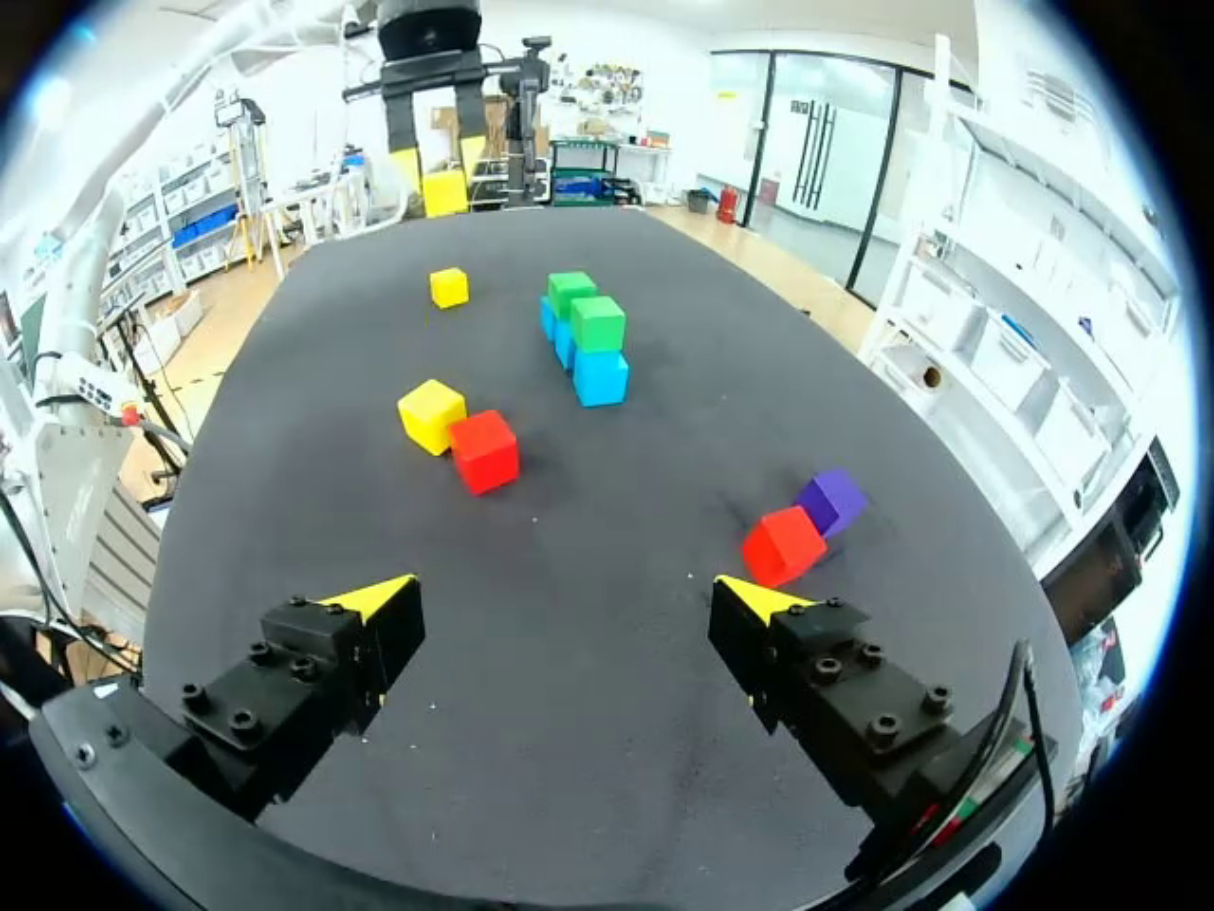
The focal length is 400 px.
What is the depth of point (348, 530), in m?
0.192
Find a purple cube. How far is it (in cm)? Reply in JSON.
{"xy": [831, 498], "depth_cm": 19.4}
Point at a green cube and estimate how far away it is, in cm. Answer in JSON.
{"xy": [600, 321], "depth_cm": 25.0}
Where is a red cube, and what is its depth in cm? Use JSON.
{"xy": [482, 441], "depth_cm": 20.6}
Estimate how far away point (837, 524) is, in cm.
19.2
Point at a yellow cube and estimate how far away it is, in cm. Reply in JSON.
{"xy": [431, 407], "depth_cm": 22.2}
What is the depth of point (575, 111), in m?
2.755
